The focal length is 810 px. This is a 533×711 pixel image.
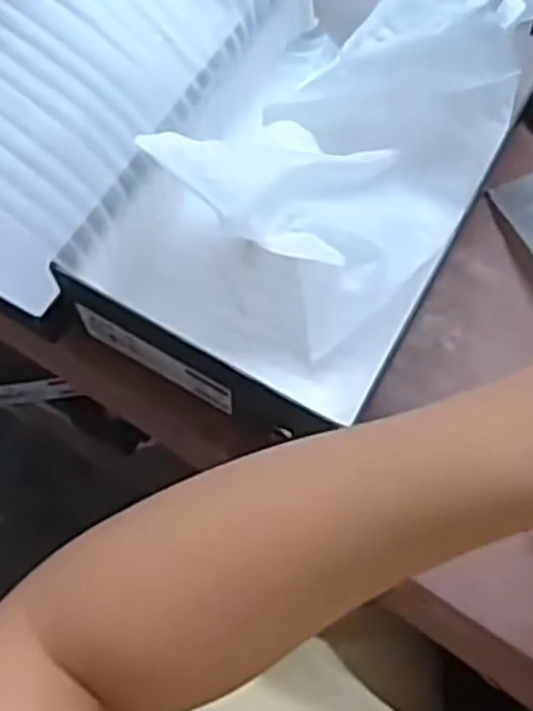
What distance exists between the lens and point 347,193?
1.522 feet

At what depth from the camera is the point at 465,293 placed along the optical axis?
0.513m

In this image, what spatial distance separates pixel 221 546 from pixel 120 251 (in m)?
0.253

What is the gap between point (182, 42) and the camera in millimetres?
436

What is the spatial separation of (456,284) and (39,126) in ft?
0.890

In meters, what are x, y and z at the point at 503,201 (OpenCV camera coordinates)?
(0.157, -0.104, 0.523)

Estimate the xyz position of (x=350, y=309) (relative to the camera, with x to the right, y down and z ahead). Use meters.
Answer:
(0.049, -0.028, 0.463)

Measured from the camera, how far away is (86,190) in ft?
1.378

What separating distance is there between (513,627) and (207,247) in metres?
0.278

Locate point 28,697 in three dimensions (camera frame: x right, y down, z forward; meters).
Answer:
(-0.074, 0.105, 0.270)

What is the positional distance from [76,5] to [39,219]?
4.48 inches

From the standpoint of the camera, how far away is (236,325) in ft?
1.610

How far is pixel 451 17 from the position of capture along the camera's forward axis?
41.8cm

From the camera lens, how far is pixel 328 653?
0.509 meters

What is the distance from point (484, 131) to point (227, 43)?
175mm

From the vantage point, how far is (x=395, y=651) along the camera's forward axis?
59.4 cm

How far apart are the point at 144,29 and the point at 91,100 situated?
50mm

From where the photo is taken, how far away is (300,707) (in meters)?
0.495
